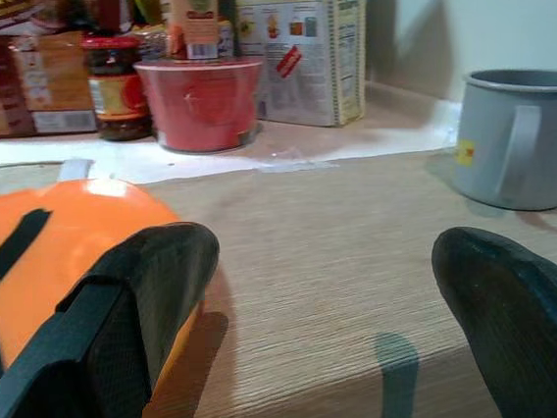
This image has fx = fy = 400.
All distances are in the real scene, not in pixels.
> How distant is the spot at (242, 287) from the spot at (342, 229)?
7.9 cm
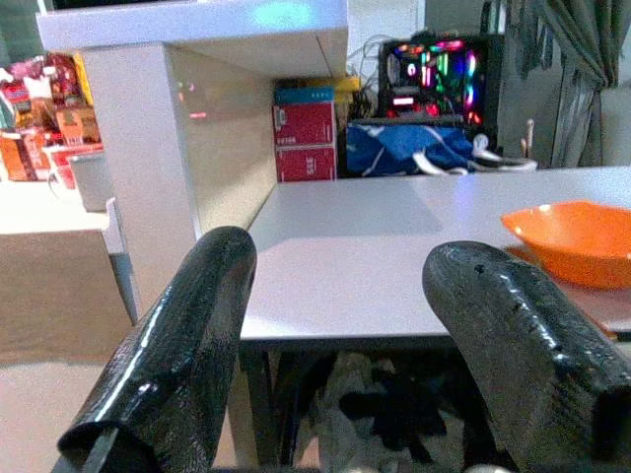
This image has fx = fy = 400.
> How distant is the spot at (184, 379) from the spot at (90, 322)?
57.9 cm
